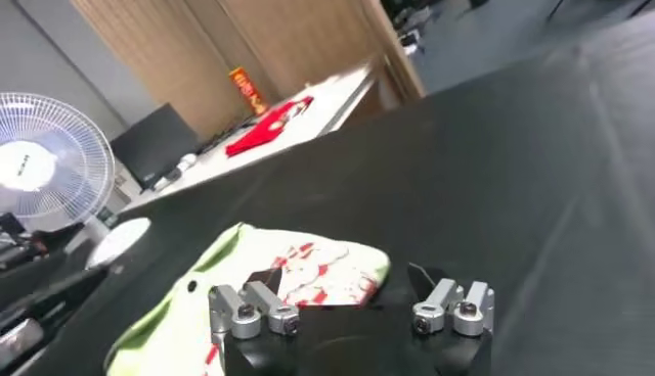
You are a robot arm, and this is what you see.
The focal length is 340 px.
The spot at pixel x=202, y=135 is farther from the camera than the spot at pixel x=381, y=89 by 79.5 centimeters.
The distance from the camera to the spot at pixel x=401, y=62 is 95.3 centimeters.
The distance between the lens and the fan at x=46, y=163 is 78.6 centimeters.
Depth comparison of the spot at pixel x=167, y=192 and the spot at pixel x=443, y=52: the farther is the spot at pixel x=443, y=52.
